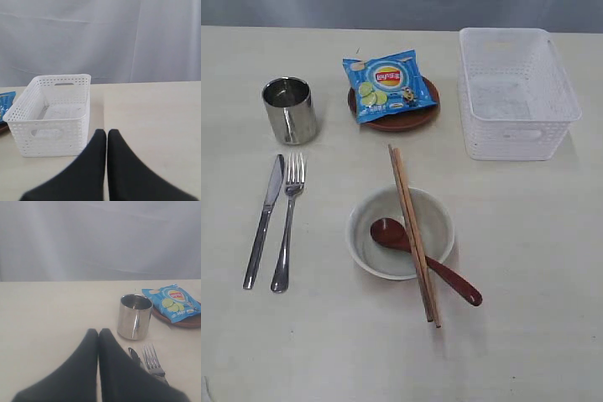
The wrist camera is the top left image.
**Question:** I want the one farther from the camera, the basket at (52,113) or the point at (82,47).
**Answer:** point at (82,47)

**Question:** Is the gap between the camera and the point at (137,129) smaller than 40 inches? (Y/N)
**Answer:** Y

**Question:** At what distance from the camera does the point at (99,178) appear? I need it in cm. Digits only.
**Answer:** 6.9

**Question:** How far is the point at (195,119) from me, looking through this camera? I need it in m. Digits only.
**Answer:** 0.498

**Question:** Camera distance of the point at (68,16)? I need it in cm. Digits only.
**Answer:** 92.7

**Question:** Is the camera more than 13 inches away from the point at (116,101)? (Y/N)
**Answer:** Y

